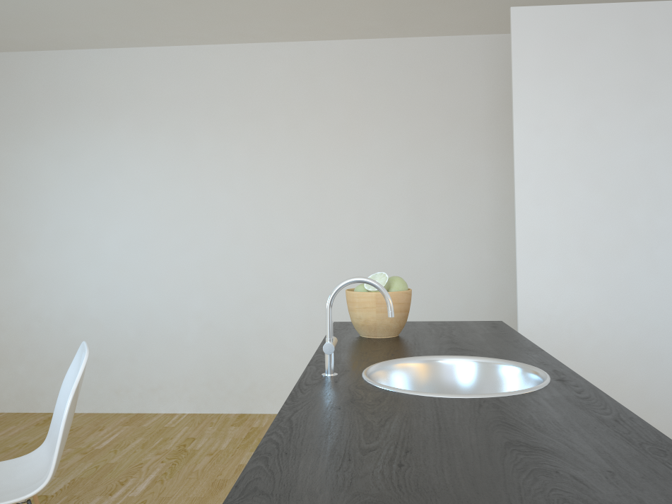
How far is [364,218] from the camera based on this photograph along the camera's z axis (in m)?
4.50

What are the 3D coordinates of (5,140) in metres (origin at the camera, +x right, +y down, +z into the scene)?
(-2.49, -0.84, 4.70)

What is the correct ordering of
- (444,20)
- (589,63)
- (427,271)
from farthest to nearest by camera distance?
(427,271)
(444,20)
(589,63)

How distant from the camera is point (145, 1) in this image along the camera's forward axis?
146 inches

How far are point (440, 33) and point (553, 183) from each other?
181 cm

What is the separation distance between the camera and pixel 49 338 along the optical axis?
4700 mm

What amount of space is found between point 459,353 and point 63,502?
238 cm

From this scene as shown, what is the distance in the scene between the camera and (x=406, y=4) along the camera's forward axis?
3811mm

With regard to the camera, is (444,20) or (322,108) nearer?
(444,20)

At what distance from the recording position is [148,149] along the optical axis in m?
4.61

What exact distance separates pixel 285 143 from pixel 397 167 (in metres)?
0.83

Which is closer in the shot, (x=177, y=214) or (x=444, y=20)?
(x=444, y=20)

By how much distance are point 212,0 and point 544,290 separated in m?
2.54

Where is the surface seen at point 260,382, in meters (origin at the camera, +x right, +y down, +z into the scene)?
(-0.55, 0.94, 4.58)

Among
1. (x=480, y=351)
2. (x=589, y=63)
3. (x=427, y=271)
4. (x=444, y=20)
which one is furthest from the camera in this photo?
(x=427, y=271)

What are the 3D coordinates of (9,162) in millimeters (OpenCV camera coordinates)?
(-2457, -671, 4698)

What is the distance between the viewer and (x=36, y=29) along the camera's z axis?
13.7 ft

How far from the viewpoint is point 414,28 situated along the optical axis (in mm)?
4257

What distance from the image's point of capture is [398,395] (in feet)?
3.95

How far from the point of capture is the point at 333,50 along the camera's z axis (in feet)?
14.7

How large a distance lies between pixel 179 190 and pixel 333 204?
114cm

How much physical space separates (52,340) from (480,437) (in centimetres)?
443

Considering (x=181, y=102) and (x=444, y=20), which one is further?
(x=181, y=102)
